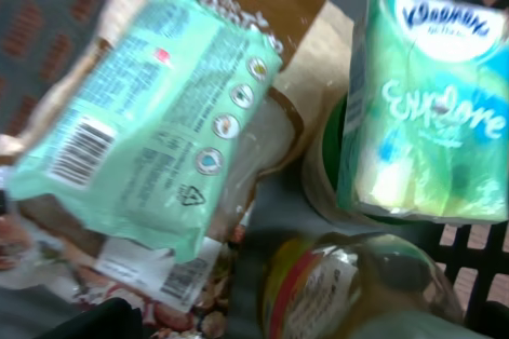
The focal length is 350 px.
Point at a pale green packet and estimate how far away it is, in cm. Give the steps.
Location: (130, 161)
Opposite edges: (81, 89), (233, 157)
Size in pixels = sqrt((233 - 81)**2 + (157 - 89)**2) = 167 px
Physical size ~ 7.1 cm
Distance = focal length * physical size / size in pixels = 350 * 7.1 / 167 = 14.9 cm
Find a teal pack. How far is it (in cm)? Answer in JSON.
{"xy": [428, 129], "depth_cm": 11.0}
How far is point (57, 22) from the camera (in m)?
0.170
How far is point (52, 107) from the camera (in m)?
0.173
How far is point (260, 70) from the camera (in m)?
0.179
